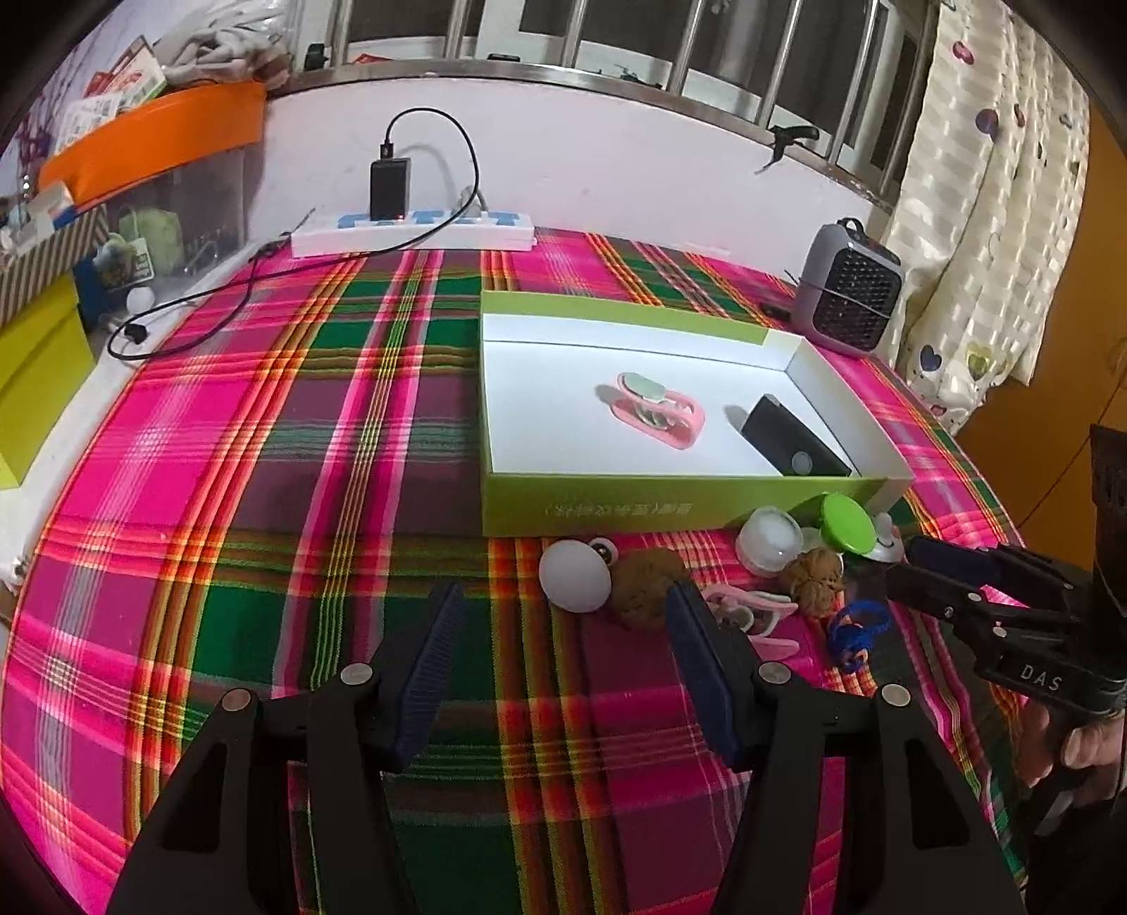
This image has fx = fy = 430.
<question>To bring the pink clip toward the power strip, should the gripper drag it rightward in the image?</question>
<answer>no</answer>
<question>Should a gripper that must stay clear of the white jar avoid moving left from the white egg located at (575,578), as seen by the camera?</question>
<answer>no</answer>
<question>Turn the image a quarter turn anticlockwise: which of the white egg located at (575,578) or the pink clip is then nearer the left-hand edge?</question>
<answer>the pink clip</answer>
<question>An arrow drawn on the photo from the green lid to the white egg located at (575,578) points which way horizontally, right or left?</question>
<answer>left</answer>
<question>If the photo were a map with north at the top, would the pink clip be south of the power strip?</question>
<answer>yes</answer>
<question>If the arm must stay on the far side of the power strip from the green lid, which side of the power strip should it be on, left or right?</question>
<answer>left</answer>
